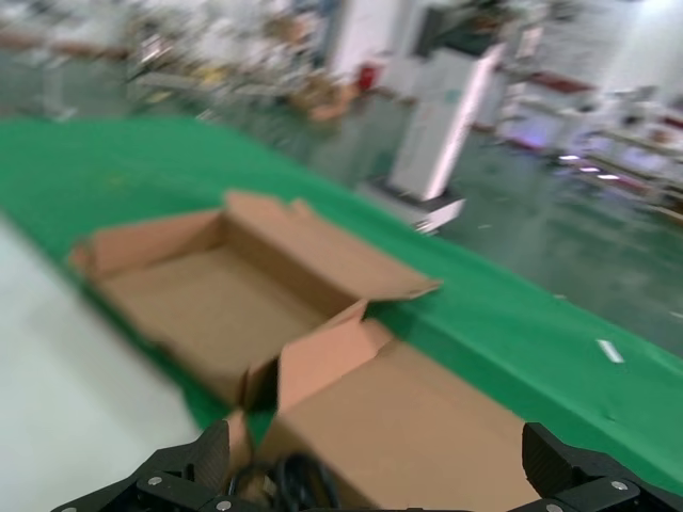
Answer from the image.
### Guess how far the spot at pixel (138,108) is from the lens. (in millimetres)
From the lens, the spot at pixel (138,108) is about 3605 millimetres away.

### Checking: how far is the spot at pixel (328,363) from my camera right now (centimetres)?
The distance from the camera to the spot at pixel (328,363) is 39.5 centimetres.

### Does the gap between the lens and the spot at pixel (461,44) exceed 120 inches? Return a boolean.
false

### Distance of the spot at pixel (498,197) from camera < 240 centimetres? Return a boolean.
false

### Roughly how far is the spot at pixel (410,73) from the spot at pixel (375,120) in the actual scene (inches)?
The actual distance between the spot at pixel (410,73) and the spot at pixel (375,120) is close to 45.1 inches.

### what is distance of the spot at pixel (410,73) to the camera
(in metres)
The spot at pixel (410,73) has a depth from the camera of 6.088 metres.

